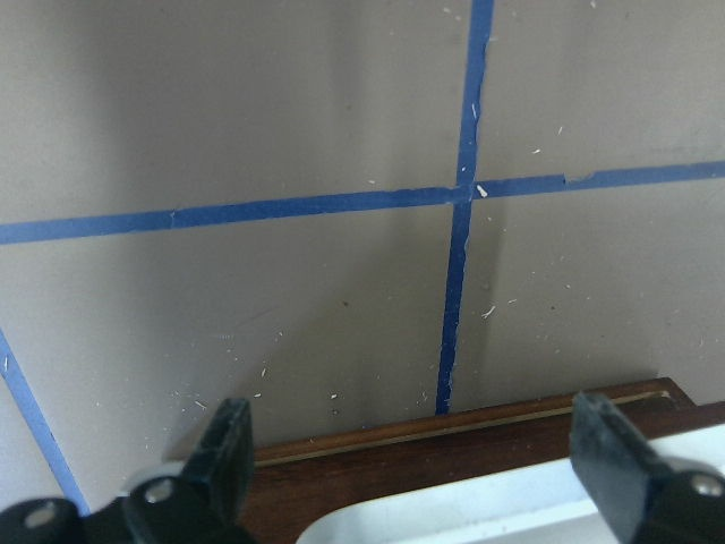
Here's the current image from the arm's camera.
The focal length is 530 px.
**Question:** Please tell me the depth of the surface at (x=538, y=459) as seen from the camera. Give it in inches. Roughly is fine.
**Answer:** 13

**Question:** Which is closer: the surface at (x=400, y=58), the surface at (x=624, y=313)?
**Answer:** surface at (x=400, y=58)

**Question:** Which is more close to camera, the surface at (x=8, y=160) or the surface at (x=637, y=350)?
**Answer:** surface at (x=8, y=160)

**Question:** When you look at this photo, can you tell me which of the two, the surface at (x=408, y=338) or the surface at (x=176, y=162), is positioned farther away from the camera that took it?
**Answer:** surface at (x=408, y=338)

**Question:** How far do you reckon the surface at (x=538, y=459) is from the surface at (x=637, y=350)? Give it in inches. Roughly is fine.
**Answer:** 4

